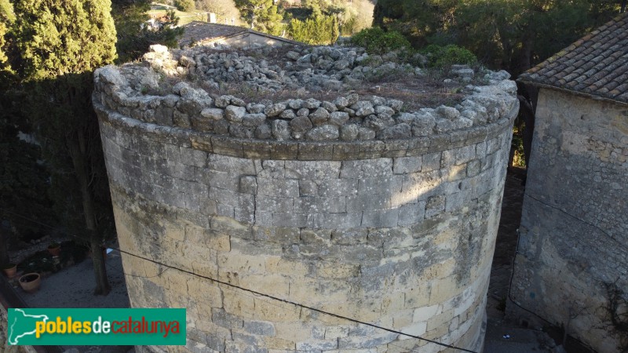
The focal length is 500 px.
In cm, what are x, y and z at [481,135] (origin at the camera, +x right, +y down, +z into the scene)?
(186, -46, 559)

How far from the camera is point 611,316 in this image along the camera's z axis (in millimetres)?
8516

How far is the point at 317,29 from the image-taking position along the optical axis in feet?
99.7

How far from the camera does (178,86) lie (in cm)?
558

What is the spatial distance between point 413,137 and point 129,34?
27.7 feet

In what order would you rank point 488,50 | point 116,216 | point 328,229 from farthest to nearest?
point 488,50 > point 116,216 > point 328,229

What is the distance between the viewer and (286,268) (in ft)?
18.1

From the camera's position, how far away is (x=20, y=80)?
9594 millimetres

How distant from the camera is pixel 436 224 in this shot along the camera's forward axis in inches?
225

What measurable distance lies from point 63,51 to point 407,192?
6.09m

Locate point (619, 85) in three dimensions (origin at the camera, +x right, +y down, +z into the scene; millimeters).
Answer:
(4726, -1401, 7762)

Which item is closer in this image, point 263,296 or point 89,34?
point 263,296

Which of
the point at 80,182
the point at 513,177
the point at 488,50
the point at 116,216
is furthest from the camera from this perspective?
the point at 513,177

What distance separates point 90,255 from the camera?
37.9 feet

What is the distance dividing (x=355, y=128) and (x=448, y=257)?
217 cm

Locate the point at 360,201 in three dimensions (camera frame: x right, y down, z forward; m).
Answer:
(0.49, 0.26, 5.22)

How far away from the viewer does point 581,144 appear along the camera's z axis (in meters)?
8.39

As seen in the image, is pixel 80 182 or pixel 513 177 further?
pixel 513 177

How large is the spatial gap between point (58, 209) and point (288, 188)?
262 inches

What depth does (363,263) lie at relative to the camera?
5535mm

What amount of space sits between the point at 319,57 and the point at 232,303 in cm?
521

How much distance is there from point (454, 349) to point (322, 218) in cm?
308

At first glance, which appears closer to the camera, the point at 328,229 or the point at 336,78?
the point at 328,229
